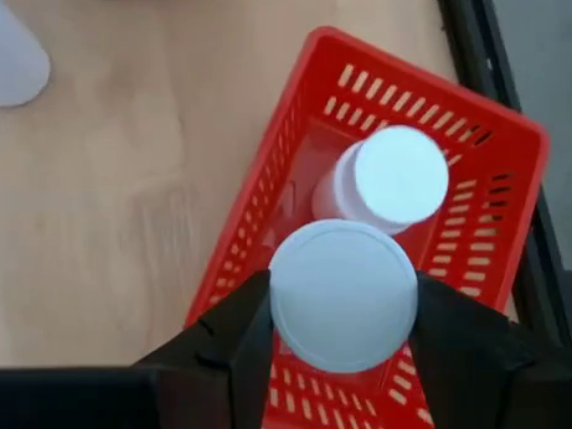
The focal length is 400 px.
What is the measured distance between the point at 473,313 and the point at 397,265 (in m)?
0.019

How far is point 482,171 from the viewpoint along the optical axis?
0.618 ft

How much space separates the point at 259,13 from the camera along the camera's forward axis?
0.715 ft

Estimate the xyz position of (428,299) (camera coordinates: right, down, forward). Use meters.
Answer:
(0.031, 0.018, 0.086)

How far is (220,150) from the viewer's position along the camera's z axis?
0.674 ft

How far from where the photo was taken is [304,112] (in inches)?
7.75

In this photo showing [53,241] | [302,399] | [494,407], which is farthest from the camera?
[53,241]

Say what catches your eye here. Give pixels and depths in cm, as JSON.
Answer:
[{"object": "red basket", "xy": [495, 228], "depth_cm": 16.9}]

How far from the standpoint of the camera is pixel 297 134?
195 millimetres

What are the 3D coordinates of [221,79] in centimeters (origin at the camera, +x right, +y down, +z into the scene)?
(-3.3, -7.0, 21.0)

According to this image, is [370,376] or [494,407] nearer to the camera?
[494,407]

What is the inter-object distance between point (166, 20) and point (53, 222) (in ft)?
0.382

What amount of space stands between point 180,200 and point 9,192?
0.078 meters

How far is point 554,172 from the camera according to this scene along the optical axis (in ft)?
3.789

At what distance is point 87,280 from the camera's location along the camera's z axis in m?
0.189

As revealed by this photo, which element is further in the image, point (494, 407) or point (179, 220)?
point (179, 220)

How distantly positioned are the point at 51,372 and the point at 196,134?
7.05 inches

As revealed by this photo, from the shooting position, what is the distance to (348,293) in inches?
3.49
